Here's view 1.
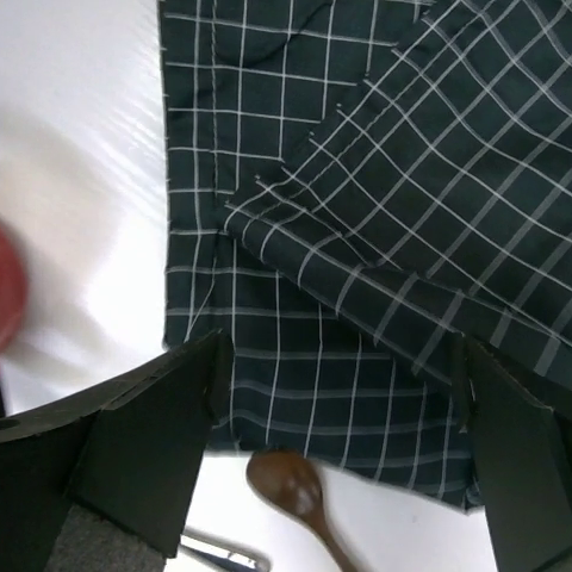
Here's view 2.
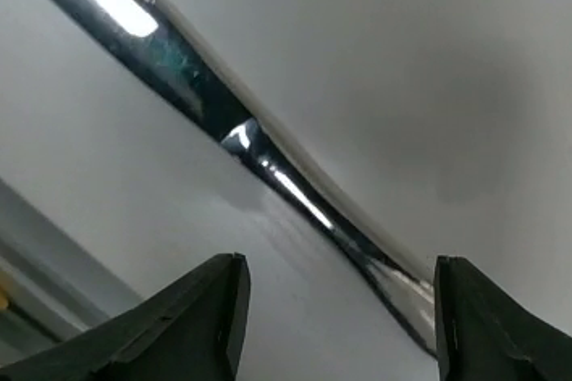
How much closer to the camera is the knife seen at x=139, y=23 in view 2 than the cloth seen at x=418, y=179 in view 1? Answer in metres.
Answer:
0.057m
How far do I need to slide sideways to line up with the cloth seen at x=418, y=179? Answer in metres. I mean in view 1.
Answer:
Right 0.031m
